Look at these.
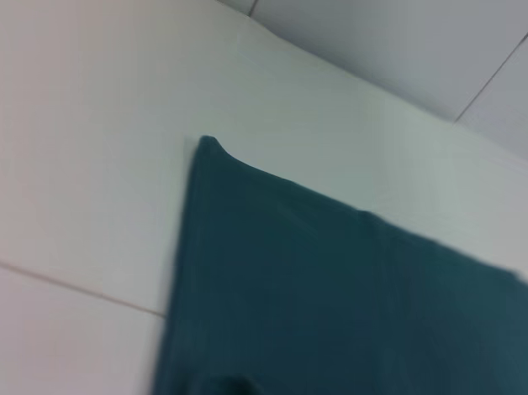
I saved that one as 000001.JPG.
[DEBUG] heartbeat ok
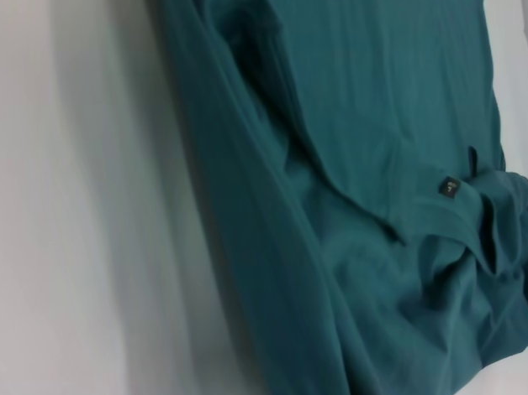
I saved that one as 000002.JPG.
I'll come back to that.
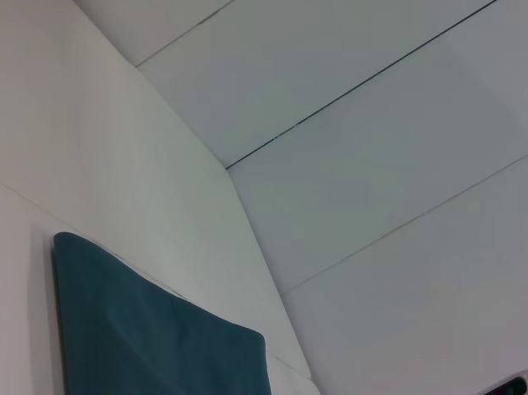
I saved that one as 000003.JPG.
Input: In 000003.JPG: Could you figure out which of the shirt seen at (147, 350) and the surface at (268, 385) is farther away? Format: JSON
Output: {"result": "surface at (268, 385)"}
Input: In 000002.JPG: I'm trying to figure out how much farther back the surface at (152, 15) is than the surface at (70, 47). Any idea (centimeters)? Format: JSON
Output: {"result_cm": 3.1}
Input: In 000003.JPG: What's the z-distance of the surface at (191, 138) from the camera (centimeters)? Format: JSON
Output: {"result_cm": 113.8}
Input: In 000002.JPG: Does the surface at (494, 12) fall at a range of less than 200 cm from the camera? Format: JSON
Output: {"result": true}
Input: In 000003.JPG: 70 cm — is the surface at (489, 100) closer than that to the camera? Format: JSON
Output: {"result": false}
